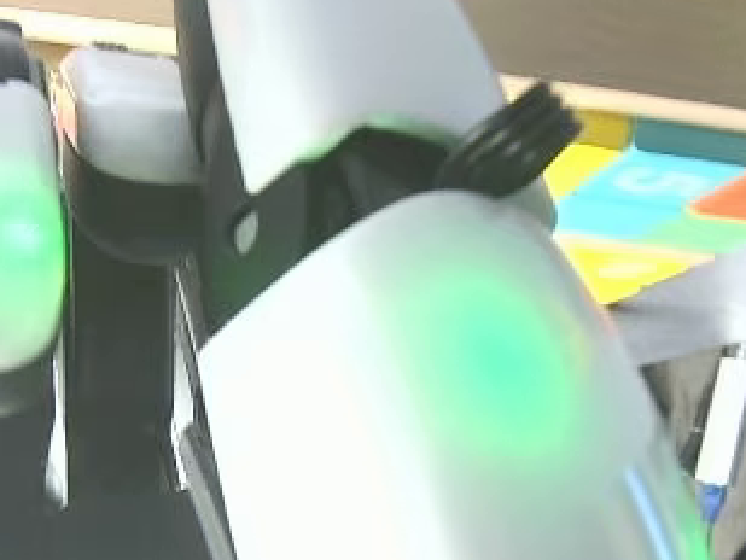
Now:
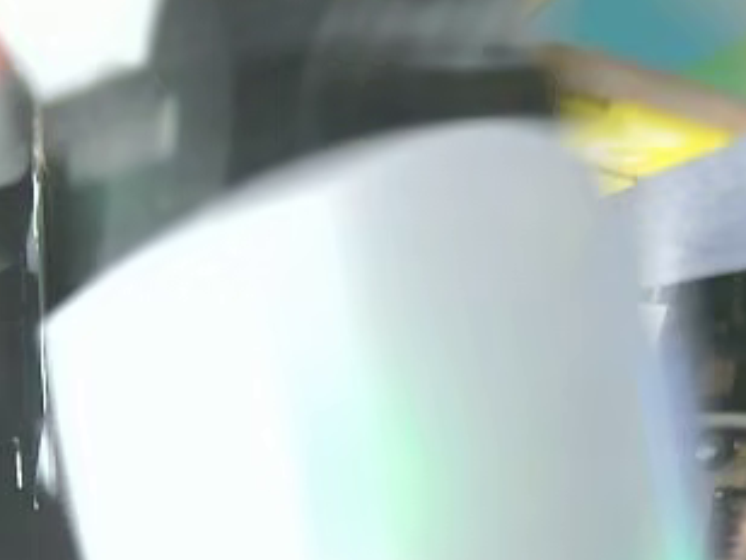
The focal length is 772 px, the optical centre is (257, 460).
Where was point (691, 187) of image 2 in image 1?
[730, 273]
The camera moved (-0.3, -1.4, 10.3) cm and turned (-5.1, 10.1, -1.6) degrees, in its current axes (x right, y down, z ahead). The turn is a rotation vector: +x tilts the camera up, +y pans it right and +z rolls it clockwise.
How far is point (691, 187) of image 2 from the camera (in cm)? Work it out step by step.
Match in image 1: (730, 273)
Lens distortion: too large to triangulate
Depth ≈ 30.5 cm
